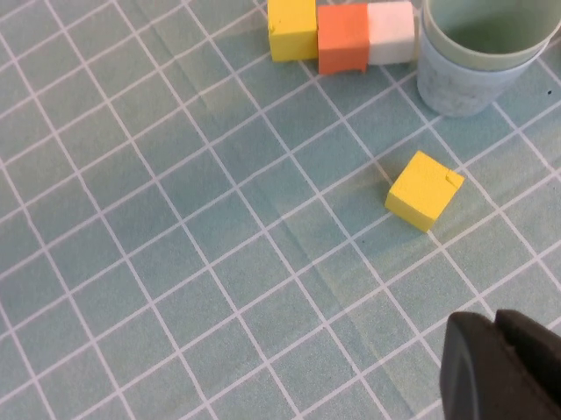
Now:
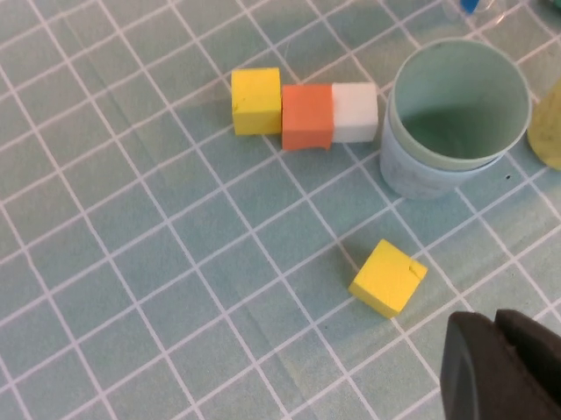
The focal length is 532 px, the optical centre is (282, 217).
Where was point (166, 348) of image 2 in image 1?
[210, 261]
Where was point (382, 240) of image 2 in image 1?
[418, 152]
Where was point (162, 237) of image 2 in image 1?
[204, 160]
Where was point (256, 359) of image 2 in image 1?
[295, 271]
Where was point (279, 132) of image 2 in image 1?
[315, 56]
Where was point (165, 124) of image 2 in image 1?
[205, 54]
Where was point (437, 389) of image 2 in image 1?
[474, 300]
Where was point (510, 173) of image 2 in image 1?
[552, 88]
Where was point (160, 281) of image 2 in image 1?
[203, 200]
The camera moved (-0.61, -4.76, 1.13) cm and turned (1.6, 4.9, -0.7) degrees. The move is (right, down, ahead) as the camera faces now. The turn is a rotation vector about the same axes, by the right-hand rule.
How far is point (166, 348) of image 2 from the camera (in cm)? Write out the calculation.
In image 1: (210, 261)
Lens distortion: small
Corrected for the turn = (210, 261) rotated by (-1.6, -4.9, 0.7) degrees = (162, 276)
Parallax in y = 276 - 348 = -72 px
Pixels from centre = 276 - 217 = 59 px
Depth = (focal length * move down - pixels from centre * move ahead) / parallax = (532 * (-4.76) - 59 * 1.13) / (-72) = (-2532.32 - 66.67) / (-72) = -2598.99 / (-72) = 36.1 cm
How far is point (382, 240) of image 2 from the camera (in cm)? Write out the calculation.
In image 1: (418, 152)
Lens distortion: small
Corrected for the turn = (418, 152) rotated by (-1.6, -4.9, 0.7) degrees = (371, 169)
Parallax in y = 169 - 240 = -71 px
Pixels from centre = 169 - 217 = -48 px
Depth = (focal length * move down - pixels from centre * move ahead) / parallax = (532 * (-4.76) - (-48) * 1.13) / (-71) = (-2532.32 - (-54.24)) / (-71) = -2478.08 / (-71) = 34.9 cm
